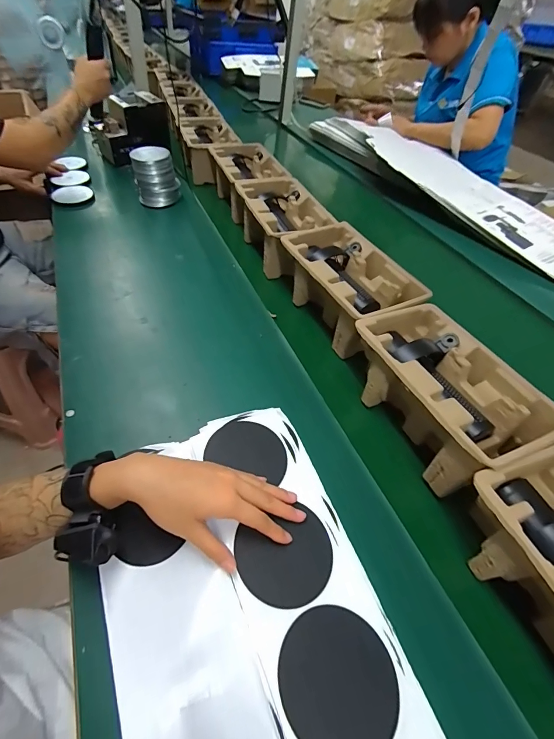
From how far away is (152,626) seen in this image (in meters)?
0.324

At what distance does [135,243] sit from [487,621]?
0.812 meters

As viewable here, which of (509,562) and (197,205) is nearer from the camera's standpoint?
(509,562)

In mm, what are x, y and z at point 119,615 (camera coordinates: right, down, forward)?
(-144, 218, 324)

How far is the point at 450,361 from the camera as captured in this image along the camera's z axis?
19.15 inches

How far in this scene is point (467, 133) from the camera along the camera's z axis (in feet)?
3.469

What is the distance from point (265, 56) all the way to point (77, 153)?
125.9cm

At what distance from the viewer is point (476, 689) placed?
1.233ft

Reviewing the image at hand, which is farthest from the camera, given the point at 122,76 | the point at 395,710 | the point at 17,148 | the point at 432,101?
the point at 122,76

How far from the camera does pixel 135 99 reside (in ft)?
3.045

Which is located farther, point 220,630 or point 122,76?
point 122,76

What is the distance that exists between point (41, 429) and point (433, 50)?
5.760 ft

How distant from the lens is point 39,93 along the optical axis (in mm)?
1666

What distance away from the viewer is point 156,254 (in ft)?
2.287

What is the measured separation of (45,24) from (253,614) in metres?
1.698

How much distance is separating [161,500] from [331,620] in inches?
7.27

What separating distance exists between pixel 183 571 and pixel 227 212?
2.594 ft

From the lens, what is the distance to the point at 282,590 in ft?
1.141

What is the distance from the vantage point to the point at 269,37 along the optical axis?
164.7 cm

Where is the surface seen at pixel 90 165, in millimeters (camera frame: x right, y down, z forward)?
(-529, -579, 913)

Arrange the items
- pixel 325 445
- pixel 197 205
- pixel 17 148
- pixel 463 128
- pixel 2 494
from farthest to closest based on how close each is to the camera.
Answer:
pixel 463 128 > pixel 197 205 > pixel 17 148 > pixel 325 445 > pixel 2 494

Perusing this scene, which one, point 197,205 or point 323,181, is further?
point 323,181

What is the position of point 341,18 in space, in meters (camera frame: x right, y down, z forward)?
(0.336, -1.908, 1.827)
